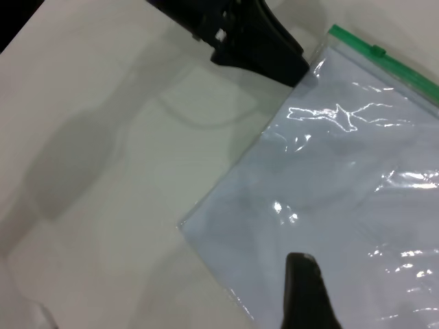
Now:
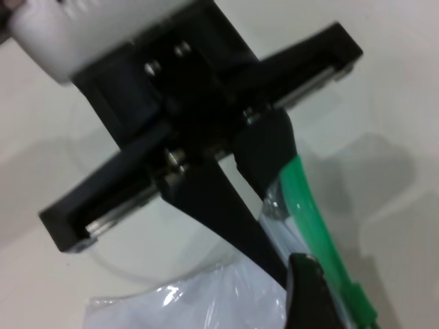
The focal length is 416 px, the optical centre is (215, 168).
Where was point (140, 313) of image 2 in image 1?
[221, 200]
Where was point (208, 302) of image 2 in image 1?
[265, 176]
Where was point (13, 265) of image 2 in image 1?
[105, 214]
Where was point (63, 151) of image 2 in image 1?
[102, 128]
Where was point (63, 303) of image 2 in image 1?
[160, 218]
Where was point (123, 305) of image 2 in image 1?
[207, 201]
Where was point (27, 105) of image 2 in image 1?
[46, 106]
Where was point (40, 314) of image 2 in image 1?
[147, 232]
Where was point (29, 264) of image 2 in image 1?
[118, 208]
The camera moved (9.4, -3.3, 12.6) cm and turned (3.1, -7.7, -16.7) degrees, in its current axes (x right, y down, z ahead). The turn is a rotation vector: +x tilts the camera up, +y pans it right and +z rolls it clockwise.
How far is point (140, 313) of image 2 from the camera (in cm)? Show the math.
Same point in image 1: (221, 200)
Lens distortion: small
Corrected for the turn = (221, 200) rotated by (-3.1, 7.7, 16.7) degrees = (264, 231)
Parallax in x = 264 - 140 = 124 px
Pixels from centre = 264 - 215 = 49 px
Depth = (focal length * move right - pixels from centre * move ahead) / parallax = (416 * 9.4 - 49 * 12.6) / 124 = (3910.4 - 617.4) / 124 = 3293 / 124 = 26.6 cm
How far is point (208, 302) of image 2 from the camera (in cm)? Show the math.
Same point in image 1: (265, 176)
Lens distortion: small
Corrected for the turn = (265, 176) rotated by (-3.1, 7.7, 16.7) degrees = (315, 221)
Parallax in x = 315 - 208 = 107 px
Pixels from centre = 315 - 215 = 100 px
Depth = (focal length * move right - pixels from centre * move ahead) / parallax = (416 * 9.4 - 100 * 12.6) / 107 = (3910.4 - 1260) / 107 = 2650.4 / 107 = 24.8 cm
